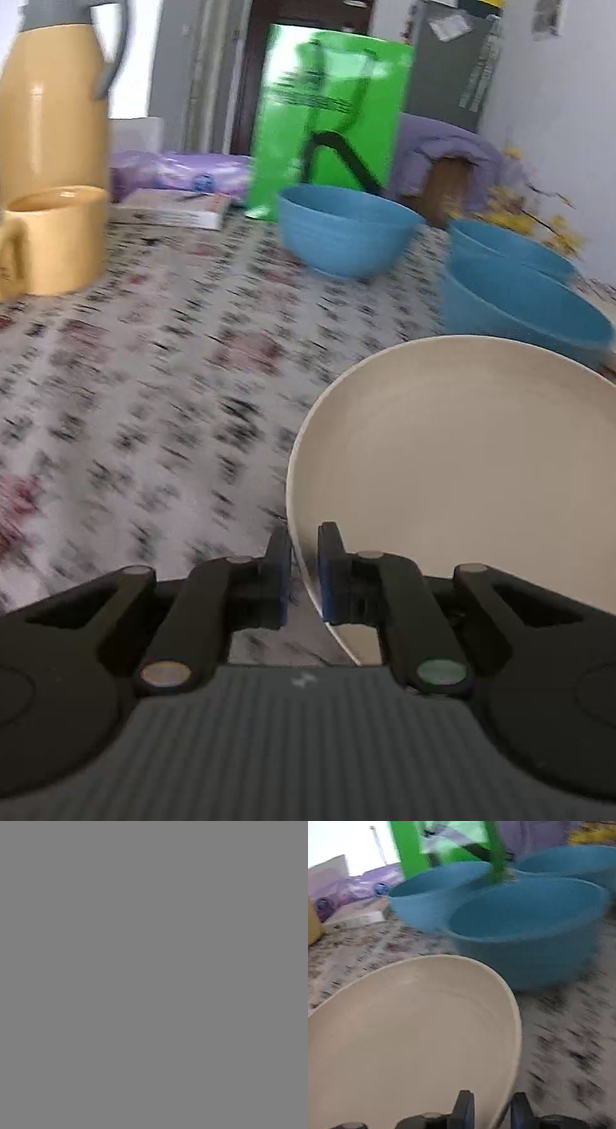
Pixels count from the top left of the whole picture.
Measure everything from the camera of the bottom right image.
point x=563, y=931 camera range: 26 cm
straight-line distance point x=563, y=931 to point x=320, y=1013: 18 cm
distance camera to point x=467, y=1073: 17 cm
